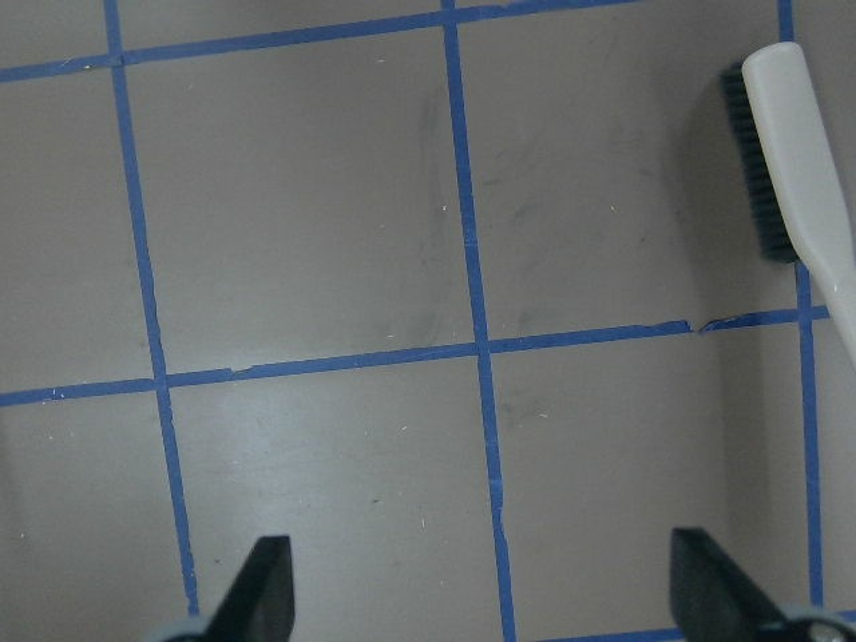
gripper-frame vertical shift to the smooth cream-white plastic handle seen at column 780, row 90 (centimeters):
18.1 up
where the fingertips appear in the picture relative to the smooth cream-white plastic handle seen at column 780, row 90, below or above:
below
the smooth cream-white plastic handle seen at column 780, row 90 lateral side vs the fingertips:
right
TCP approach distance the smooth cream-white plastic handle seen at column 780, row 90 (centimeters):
25.7
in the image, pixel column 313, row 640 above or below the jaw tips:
below
